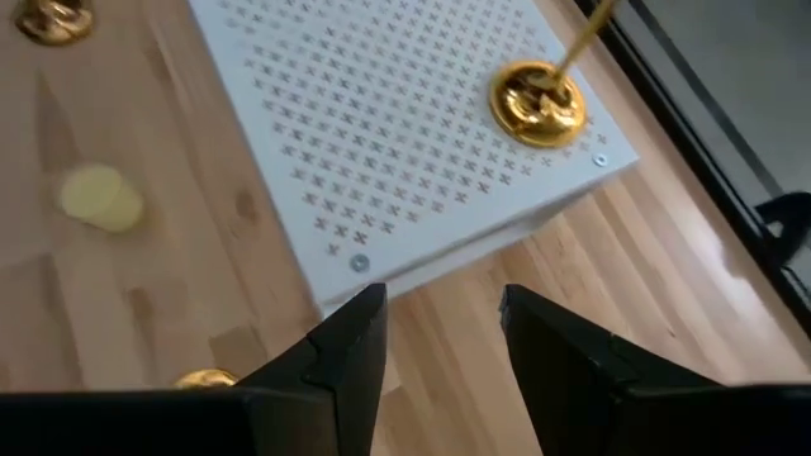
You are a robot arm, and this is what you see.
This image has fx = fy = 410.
right shift needed to reach the yellow candle located at (99, 198)? Return a boolean.
Answer: false
How far should I advance the hand so its fingertips are level with the yellow candle located at (99, 198) in cm?
Answer: 21.1
